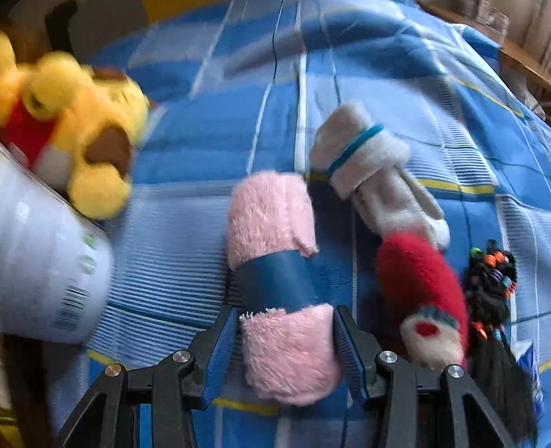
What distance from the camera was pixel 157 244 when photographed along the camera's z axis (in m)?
0.165

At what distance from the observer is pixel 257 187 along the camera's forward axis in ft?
0.337

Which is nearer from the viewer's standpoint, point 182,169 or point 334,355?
point 334,355

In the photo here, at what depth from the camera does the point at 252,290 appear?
3.67 inches

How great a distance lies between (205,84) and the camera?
12.47 inches

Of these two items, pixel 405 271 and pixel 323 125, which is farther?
pixel 323 125

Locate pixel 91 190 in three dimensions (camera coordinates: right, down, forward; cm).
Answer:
(-13.7, -2.9, 13.8)

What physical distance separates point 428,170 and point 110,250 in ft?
0.886

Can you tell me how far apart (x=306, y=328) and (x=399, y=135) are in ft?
0.584

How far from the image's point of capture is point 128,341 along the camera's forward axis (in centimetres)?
13.5

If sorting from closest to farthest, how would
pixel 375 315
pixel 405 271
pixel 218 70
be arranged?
pixel 405 271
pixel 375 315
pixel 218 70

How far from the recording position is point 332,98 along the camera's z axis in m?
0.208

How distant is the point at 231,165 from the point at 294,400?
16.6 centimetres

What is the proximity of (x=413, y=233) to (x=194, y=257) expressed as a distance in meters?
0.138

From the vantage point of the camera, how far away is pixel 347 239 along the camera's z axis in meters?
0.147

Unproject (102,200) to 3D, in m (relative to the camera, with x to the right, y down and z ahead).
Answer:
(-0.131, -0.021, 0.147)

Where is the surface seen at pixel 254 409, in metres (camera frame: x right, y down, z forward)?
(-0.014, 0.107, 0.108)

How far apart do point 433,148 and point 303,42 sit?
0.747 feet

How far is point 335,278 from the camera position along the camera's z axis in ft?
0.451

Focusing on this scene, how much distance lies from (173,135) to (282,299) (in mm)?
206

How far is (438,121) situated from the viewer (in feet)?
0.592

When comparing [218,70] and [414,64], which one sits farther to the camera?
[218,70]

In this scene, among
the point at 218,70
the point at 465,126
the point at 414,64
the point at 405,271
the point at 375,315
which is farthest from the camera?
the point at 218,70
